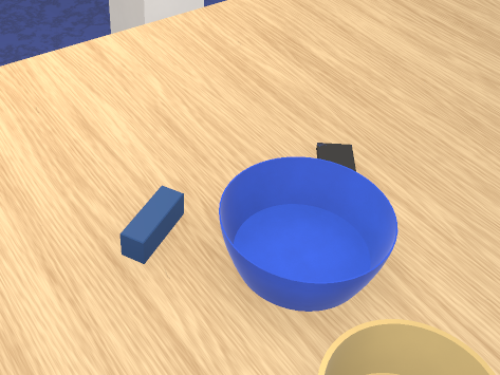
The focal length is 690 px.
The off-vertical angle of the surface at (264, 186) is 17 deg.
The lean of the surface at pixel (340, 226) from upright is 90 deg.
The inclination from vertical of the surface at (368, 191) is 11 deg.
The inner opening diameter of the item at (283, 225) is 125mm.
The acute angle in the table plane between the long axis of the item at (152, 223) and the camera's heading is 21 deg.
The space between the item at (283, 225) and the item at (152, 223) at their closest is 40mm.
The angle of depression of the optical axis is 42 deg.
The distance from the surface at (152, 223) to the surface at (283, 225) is 103mm.
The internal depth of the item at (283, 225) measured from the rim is 40mm.
